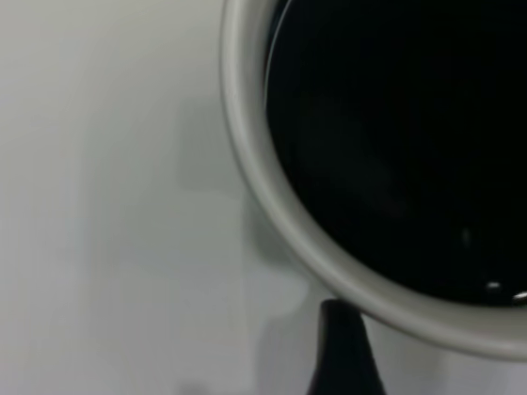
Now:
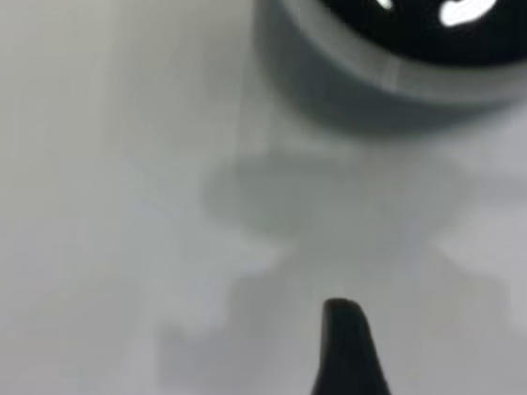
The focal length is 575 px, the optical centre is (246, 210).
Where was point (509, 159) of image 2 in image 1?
out of view
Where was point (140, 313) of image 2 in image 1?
[228, 227]
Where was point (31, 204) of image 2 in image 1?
[76, 113]
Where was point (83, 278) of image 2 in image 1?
[151, 195]
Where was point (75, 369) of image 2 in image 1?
[158, 310]
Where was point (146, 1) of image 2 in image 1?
out of view
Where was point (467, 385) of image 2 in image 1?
out of view
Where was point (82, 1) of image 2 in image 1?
out of view
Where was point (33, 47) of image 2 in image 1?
out of view
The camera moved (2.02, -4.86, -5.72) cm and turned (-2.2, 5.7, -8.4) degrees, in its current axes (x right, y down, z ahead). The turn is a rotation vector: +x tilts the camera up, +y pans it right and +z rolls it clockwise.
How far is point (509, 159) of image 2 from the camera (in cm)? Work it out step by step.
In image 1: out of view, so can't triangulate
Depth by eye ≈ 23.0 cm
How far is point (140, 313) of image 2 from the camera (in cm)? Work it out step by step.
In image 1: (228, 227)
Lens distortion: small
Corrected for the turn = (228, 227) rotated by (2.2, -5.7, 8.4) degrees = (170, 198)
Shift in y = 198 - 313 = -115 px
Pixels from centre = 198 - 210 = -12 px
Depth = (focal length · move down - pixels from centre · move ahead) / shift = (575 · (-4.86) - (-12) · (-5.72)) / (-115) = (-2794.5 - 68.64) / (-115) = -2863.14 / (-115) = 24.9 cm
